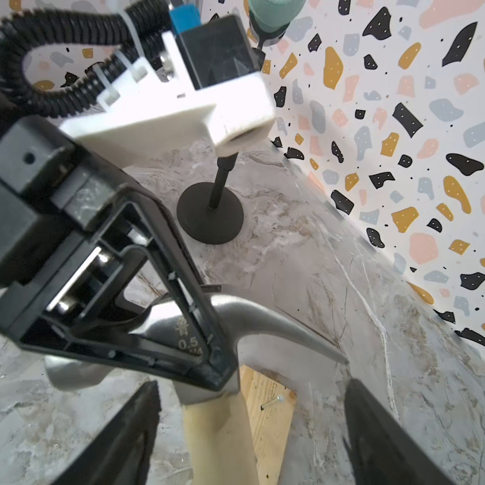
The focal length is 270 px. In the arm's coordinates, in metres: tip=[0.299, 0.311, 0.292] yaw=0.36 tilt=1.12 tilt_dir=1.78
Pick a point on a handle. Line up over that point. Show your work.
Handle: at (216, 425)
Going straight down, the gripper lands at: (229, 410)
Error right in the image ≈ -0.005 m
Error up in the image ≈ -0.005 m
Image right, in the arm's axes = (cos(yaw), sin(yaw)) = (cos(0.36), sin(0.36)) = (0.936, 0.352)
Image up, in the arm's axes = (-sin(yaw), cos(yaw)) = (-0.352, 0.936)
Move = error right × image right + error up × image up = -0.005 × (0.936, 0.352) + (-0.005) × (-0.352, 0.936) = (-0.003, -0.006) m
Target = tip + move = (0.299, 0.311) + (-0.003, -0.006) = (0.296, 0.305) m
Length of the move = √((-0.003)² + (-0.006)²) = 0.007 m
Already lined up (within 0.02 m)? 0.007 < 0.02, so yes
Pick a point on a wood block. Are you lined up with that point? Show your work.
Wood block: at (270, 421)
Going straight down, the gripper lands at: (229, 410)
Error right in the image ≈ 0.093 m
Error up in the image ≈ 0.014 m (measured parallel to the ground, though from here the point appears below the landing spot)
Image right, in the arm's axes = (cos(yaw), sin(yaw)) = (cos(0.36), sin(0.36)) = (0.936, 0.352)
Image up, in the arm's axes = (-sin(yaw), cos(yaw)) = (-0.352, 0.936)
Move = error right × image right + error up × image up = 0.093 × (0.936, 0.352) + 0.014 × (-0.352, 0.936) = (0.082, 0.046) m
Target = tip + move = (0.299, 0.311) + (0.082, 0.046) = (0.381, 0.357) m
Length of the move = √(0.082² + 0.046²) = 0.094 m
Lined up (within 0.02 m)? 0.094 ≥ 0.02, so no
